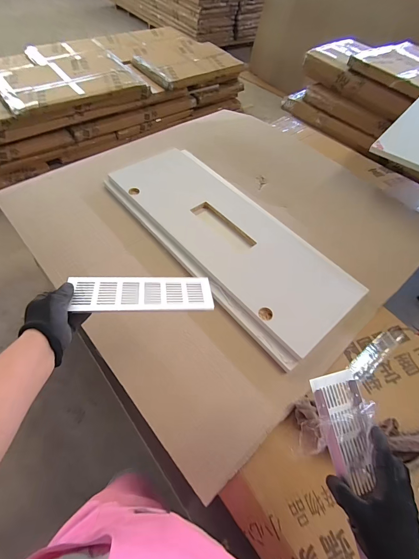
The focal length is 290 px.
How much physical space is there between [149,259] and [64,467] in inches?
37.38

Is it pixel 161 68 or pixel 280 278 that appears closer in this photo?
pixel 280 278

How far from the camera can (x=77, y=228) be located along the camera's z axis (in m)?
0.82

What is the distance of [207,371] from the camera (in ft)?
2.01

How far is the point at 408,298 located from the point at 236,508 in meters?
0.71

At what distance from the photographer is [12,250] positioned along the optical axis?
1712 millimetres

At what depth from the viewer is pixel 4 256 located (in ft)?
5.52

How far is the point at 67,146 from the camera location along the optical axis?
2.06m

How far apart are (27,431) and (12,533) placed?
30.7 centimetres

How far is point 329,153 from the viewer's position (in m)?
1.13

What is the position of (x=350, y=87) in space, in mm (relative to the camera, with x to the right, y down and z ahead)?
(630, -861, 1269)

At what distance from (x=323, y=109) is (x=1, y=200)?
138.2 cm

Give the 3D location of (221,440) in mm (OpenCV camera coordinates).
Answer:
(23, 311, 554)

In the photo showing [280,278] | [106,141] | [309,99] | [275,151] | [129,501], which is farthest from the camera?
[106,141]

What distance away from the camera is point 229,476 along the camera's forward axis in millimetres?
523

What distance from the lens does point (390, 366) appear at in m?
0.66

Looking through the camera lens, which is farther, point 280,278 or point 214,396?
point 280,278

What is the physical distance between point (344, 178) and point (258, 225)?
35.8cm

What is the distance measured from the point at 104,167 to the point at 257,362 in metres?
0.83

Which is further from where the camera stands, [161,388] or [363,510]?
[161,388]

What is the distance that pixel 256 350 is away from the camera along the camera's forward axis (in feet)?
2.13

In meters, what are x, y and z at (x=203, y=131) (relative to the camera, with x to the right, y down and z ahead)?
(-0.023, -0.558, 1.077)

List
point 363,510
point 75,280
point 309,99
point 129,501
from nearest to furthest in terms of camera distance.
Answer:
point 363,510
point 75,280
point 129,501
point 309,99
